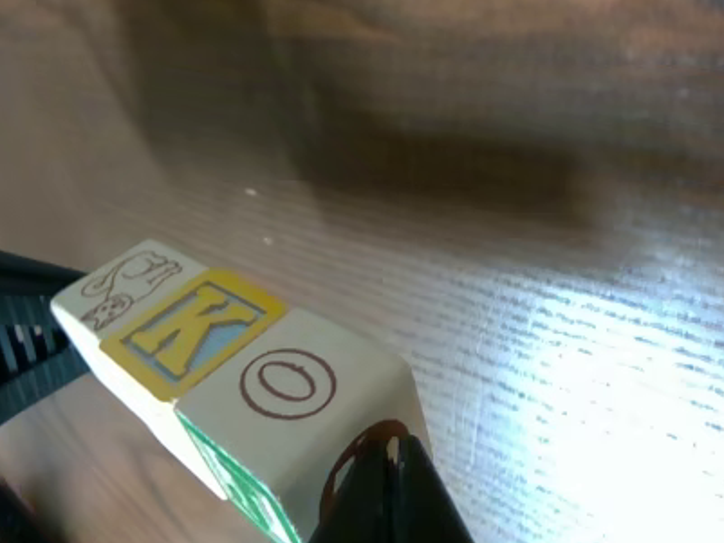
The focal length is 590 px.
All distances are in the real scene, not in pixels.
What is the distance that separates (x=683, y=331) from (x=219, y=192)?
15.8 centimetres

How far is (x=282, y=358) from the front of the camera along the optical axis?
10.5cm

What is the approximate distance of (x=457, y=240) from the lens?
15.5cm

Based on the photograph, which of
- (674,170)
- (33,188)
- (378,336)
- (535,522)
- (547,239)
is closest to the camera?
(674,170)

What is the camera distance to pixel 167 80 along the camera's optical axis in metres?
0.220

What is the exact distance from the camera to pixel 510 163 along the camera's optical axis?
0.140 metres

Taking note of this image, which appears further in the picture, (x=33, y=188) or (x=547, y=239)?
(x=33, y=188)

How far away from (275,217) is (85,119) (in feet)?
0.417

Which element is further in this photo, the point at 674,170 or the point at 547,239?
the point at 547,239

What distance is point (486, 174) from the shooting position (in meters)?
0.145

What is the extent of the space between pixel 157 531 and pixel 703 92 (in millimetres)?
333

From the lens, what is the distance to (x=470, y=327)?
0.520 feet

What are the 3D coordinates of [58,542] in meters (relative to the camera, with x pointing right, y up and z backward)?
(-0.232, -0.207, -0.451)

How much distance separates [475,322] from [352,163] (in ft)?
0.190

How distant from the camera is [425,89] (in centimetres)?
15.0

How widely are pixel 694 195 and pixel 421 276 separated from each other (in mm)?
73

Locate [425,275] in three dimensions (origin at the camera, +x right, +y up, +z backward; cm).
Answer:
(1.8, -0.1, -16.4)

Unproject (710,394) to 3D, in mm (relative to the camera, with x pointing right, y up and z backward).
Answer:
(75, -26, -123)

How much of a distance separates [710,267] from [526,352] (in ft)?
0.159

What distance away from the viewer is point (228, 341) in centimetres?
11.2

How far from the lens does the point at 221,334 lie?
4.47 inches

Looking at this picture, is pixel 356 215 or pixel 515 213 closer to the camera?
pixel 515 213

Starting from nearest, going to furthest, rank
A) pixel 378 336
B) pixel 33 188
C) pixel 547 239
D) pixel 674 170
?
pixel 674 170, pixel 547 239, pixel 378 336, pixel 33 188
